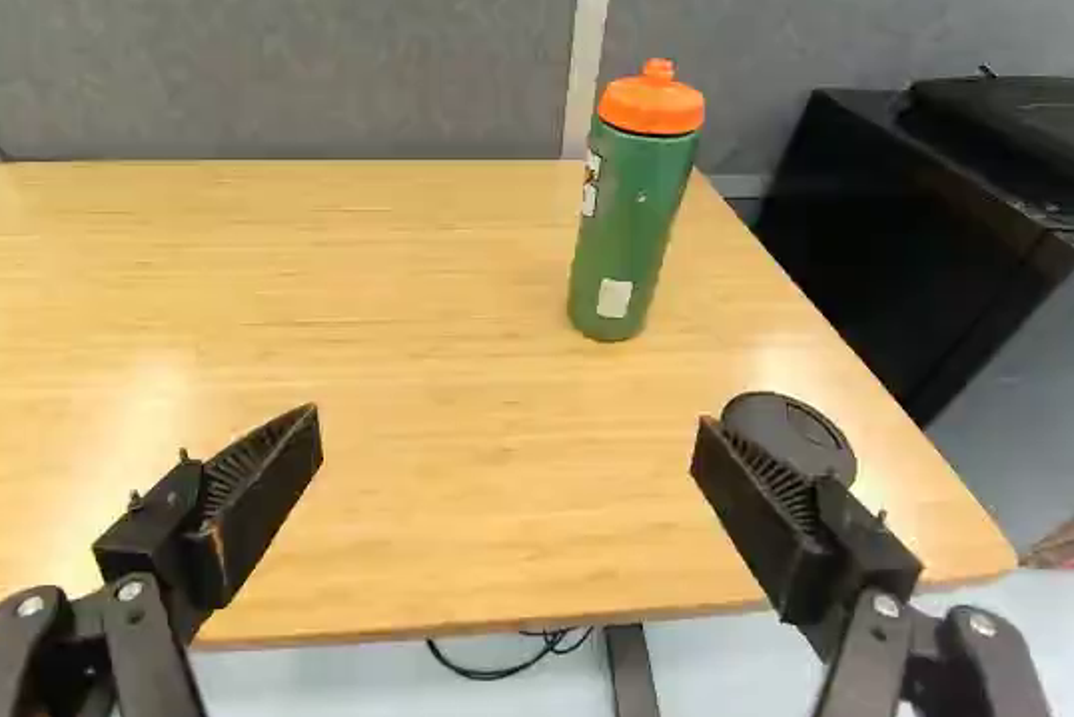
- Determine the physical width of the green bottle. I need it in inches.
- 3 in, roughly.
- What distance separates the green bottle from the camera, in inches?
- Estimated at 12 in.
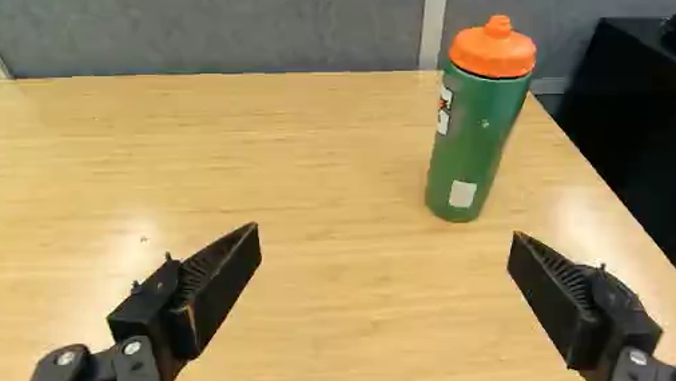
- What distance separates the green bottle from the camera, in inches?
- Estimated at 10 in.
